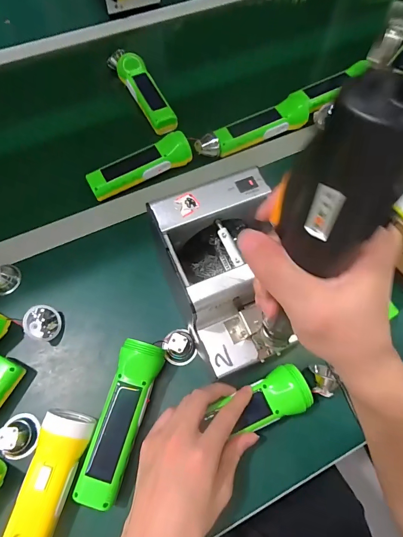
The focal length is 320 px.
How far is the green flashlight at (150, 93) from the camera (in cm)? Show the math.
Edges: (122, 54), (169, 132)
True span ≈ 16.2 cm
Span in pixels = √((169 - 122)² + (132 - 54)²) = 91 px
Depth = focal length · true span / span in pixels = 320 · 16.2 / 91 = 57.0 cm
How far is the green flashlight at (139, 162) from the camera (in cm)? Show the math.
Edges: (90, 188), (189, 144)
True span ≈ 16.8 cm
Span in pixels = √((189 - 90)² + (188 - 144)²) = 108 px
Depth = focal length · true span / span in pixels = 320 · 16.8 / 108 = 49.8 cm
